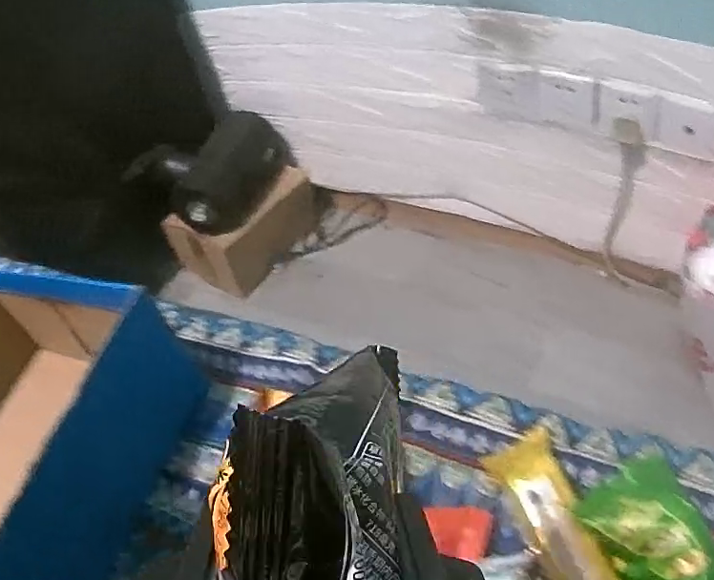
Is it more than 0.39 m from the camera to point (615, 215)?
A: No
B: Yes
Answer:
B
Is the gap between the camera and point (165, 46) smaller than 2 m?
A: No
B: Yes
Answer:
B
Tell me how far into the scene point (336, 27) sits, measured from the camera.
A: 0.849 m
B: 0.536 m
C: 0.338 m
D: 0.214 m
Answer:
A
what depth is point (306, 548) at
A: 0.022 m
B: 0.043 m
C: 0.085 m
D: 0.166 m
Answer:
C
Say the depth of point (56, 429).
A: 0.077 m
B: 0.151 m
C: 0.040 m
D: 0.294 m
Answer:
D
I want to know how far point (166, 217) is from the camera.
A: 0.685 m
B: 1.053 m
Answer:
B
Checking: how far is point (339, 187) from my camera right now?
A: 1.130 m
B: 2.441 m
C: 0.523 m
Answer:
A
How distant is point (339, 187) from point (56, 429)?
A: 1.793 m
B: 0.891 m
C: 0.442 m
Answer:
B
